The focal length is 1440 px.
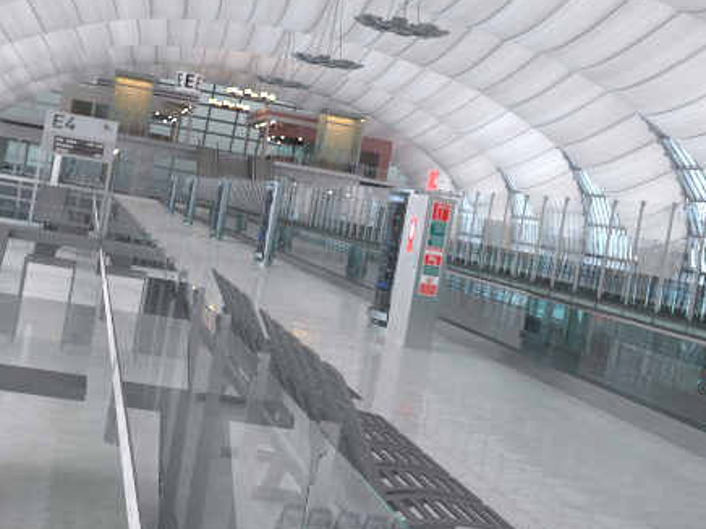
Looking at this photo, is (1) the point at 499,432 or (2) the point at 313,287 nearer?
(1) the point at 499,432

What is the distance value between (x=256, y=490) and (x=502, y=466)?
20.8 feet

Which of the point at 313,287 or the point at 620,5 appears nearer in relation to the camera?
the point at 313,287

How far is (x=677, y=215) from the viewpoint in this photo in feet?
54.6

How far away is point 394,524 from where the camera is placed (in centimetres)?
185

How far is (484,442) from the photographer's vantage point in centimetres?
1019

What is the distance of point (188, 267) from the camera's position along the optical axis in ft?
85.7

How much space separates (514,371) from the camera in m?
16.2

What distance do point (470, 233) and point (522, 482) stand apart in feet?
54.9

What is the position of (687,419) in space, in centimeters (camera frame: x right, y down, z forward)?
(280, 130, 1202)

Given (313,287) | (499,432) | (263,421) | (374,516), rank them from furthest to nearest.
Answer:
(313,287), (499,432), (263,421), (374,516)

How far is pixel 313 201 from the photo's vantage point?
43.7 meters

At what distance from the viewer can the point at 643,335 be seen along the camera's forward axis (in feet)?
43.3

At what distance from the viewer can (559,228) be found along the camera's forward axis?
67.9ft

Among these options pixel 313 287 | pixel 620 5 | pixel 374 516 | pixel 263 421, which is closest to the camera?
pixel 374 516

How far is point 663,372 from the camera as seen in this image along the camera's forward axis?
1264cm

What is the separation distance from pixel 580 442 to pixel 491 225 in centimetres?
1332

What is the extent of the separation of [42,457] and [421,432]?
23346 millimetres

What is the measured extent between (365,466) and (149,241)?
491cm

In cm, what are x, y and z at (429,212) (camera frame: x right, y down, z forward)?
(91, -61, 1692)

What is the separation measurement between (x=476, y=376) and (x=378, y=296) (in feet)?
13.4

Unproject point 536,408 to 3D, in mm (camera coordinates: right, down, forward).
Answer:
(1644, 1285, 12848)
